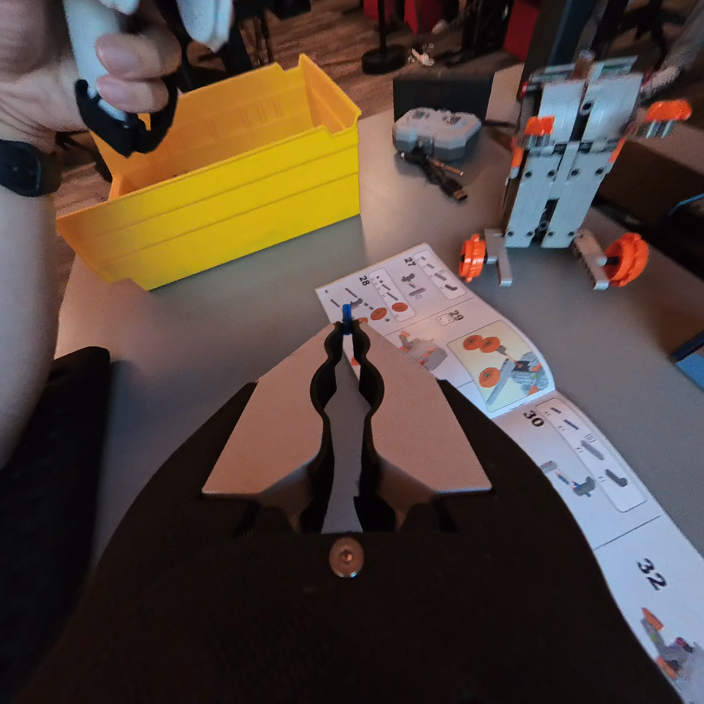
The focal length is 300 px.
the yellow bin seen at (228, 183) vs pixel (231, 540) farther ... the yellow bin seen at (228, 183)
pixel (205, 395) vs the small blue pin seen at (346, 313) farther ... pixel (205, 395)
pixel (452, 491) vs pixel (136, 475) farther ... pixel (136, 475)
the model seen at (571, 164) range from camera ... 21.9 cm
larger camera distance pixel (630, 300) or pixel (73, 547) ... pixel (630, 300)
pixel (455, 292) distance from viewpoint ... 26.6 cm
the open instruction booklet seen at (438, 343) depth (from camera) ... 23.2 cm
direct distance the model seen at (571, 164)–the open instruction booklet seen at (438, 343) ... 16.4 cm
